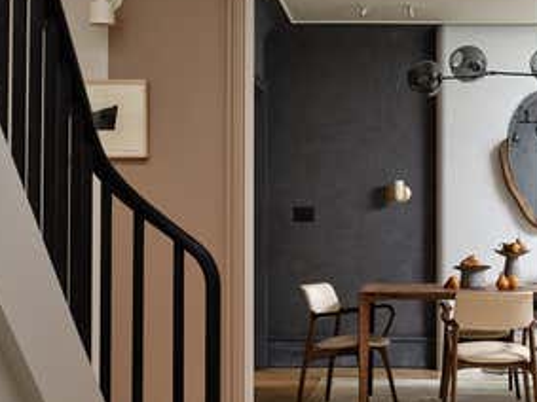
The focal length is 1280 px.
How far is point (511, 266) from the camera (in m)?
8.65
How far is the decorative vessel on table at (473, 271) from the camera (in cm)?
840.6
